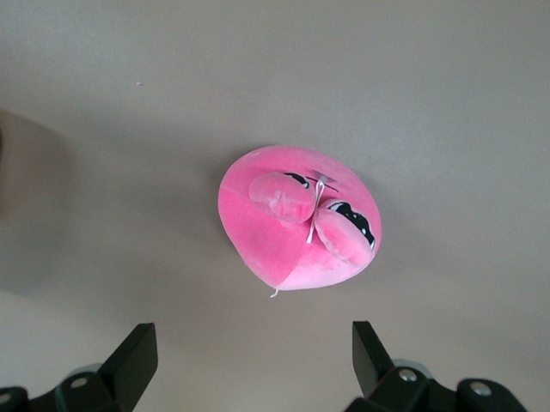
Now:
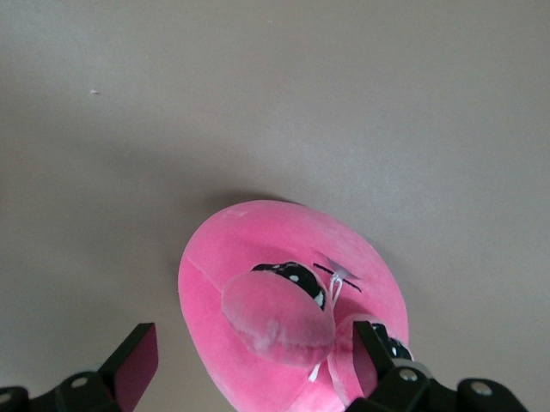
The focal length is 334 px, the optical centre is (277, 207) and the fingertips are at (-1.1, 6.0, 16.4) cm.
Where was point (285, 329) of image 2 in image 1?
[284, 193]
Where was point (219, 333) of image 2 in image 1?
[250, 225]
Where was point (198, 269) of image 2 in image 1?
[232, 191]
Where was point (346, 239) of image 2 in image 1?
[329, 164]
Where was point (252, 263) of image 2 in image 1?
[265, 173]
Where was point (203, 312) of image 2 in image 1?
[238, 216]
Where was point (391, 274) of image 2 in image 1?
[365, 187]
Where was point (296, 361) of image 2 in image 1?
[292, 212]
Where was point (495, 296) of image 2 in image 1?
[454, 204]
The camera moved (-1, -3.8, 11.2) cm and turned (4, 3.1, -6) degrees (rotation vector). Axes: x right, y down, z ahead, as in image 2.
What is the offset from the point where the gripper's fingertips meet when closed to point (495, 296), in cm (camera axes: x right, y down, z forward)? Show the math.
Same point in image 1: (454, 204)
Lens distortion: small
Corrected for the turn = (454, 204) rotated by (-4, -3.1, 6) degrees = (430, 244)
Disparity in x = 430 - 495 = -65 px
Pixels from centre = 430 - 277 = 153 px
Depth = (focal length × move right - pixels from centre × move ahead) / disparity = (334 × (-1) - 153 × 11.2) / (-65) = (-334 - 1713.6) / (-65) = -2047.6 / (-65) = 31.5 cm
Right of the camera ≈ 20.9 cm
Down from the camera ≈ 8.5 cm
Offset = (right, down, depth) - fingertips = (20.9, 8.5, 31.5) - (-1.1, 6.0, 16.4) = (22.0, 2.5, 15.1) cm
Is that point where the fingertips would close? no
